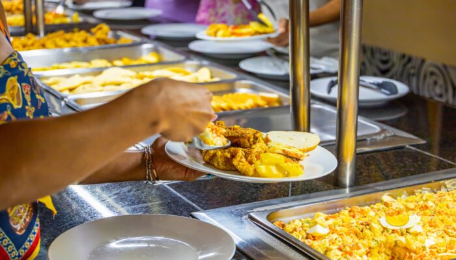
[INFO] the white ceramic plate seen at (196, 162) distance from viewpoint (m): 1.70
